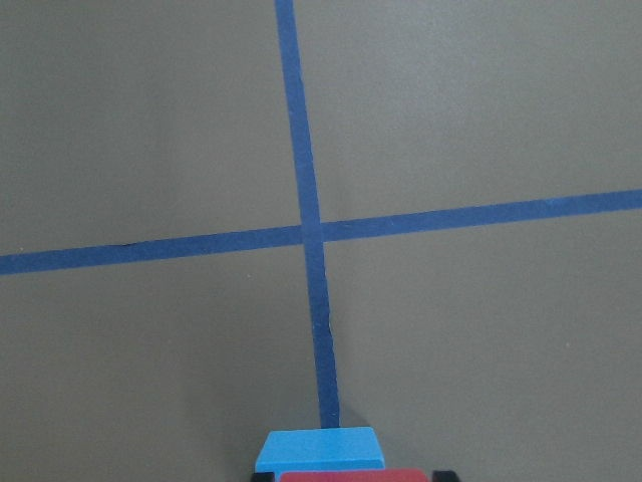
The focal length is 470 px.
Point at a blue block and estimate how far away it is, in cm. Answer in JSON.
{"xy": [322, 449], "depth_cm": 19.0}
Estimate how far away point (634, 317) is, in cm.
23.1
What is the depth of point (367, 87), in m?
0.24
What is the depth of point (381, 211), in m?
0.24
